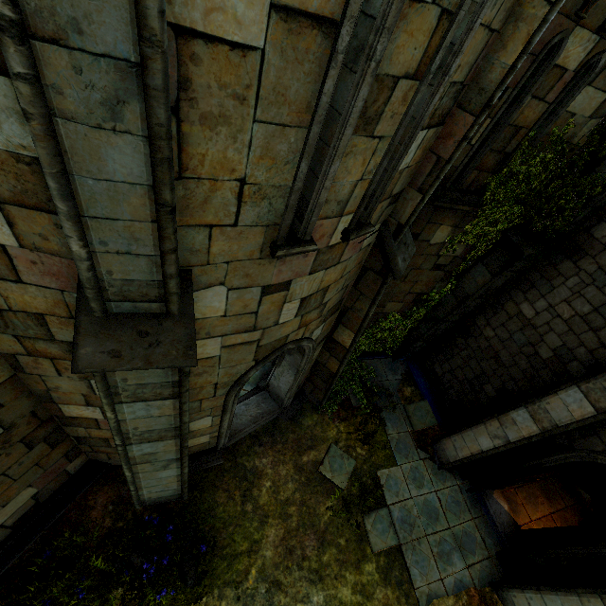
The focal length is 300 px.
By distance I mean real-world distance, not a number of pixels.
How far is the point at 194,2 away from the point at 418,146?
2.69 m

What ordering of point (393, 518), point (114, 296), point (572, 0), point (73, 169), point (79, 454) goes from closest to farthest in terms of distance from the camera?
1. point (73, 169)
2. point (114, 296)
3. point (572, 0)
4. point (79, 454)
5. point (393, 518)

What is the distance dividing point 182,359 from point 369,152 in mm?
2639

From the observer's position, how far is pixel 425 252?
753 centimetres

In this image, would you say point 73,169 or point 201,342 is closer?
point 73,169

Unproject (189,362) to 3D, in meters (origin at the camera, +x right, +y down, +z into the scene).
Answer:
(-1.12, 0.58, 2.99)

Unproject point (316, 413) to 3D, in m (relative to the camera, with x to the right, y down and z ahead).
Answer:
(0.40, 3.17, 8.72)

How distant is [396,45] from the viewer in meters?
2.09

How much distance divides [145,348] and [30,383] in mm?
2589

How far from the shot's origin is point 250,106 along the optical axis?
1986 mm

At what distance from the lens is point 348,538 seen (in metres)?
7.16

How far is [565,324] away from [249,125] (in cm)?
802

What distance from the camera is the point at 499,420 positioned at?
726cm

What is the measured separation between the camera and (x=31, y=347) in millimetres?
3473

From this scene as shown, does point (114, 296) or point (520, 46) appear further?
point (520, 46)

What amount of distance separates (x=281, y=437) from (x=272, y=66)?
819 centimetres

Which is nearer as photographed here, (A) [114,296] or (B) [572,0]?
(A) [114,296]

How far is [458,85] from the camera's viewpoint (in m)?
3.10

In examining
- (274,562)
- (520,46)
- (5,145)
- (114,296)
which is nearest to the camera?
(5,145)

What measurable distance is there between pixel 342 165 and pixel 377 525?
325 inches

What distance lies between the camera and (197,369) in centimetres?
438

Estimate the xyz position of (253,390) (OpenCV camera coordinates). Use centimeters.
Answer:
(-140, 248, 856)

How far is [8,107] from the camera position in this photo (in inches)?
66.5
